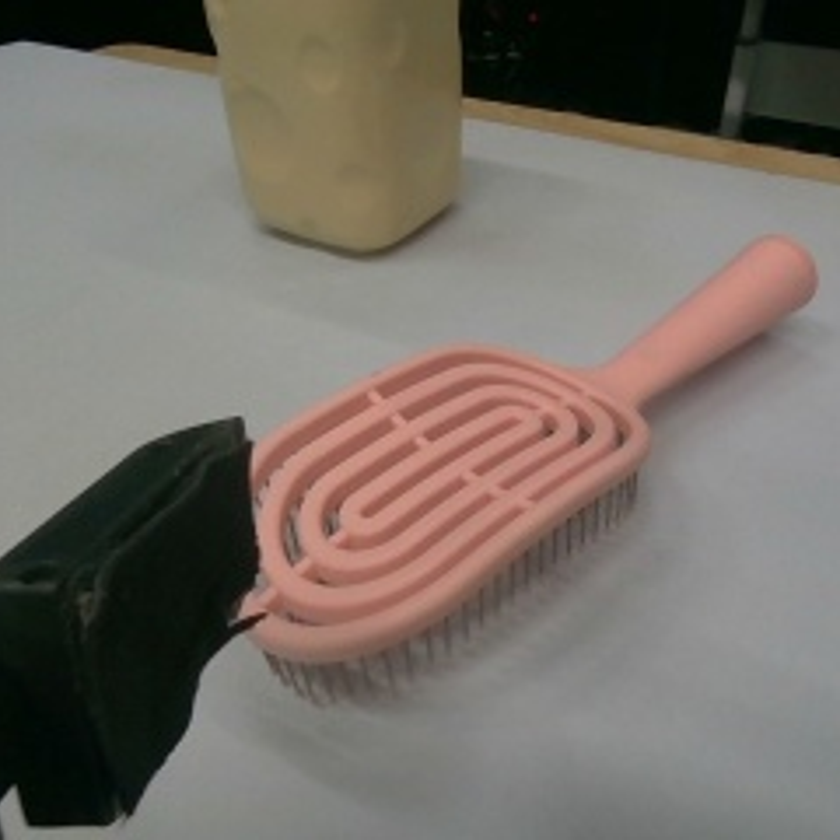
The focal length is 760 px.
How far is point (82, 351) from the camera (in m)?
0.281
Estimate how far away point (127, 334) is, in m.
0.290
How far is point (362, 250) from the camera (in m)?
0.332
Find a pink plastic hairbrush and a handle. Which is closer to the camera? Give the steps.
Pink plastic hairbrush: at (453, 474), depth ≈ 18.5 cm
Handle: at (761, 288), depth ≈ 26.0 cm
Depths: 18.5 < 26.0
Closer to the camera: pink plastic hairbrush
